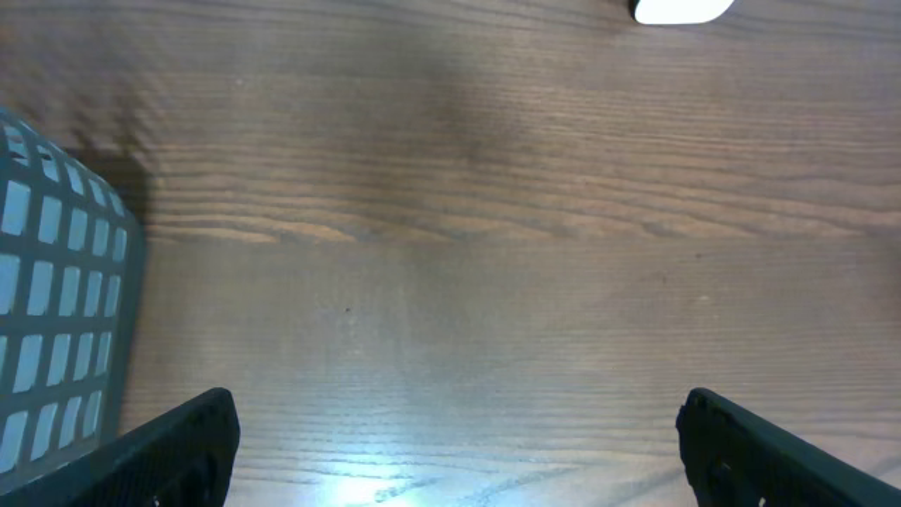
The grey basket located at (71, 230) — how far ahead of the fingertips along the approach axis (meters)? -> 0.158 m
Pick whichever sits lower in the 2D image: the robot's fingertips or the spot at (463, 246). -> The robot's fingertips
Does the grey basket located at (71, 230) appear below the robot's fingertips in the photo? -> No
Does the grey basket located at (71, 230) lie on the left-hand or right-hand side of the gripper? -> Left
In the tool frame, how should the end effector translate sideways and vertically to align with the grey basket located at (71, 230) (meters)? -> Left by 0.210 m, down by 0.025 m
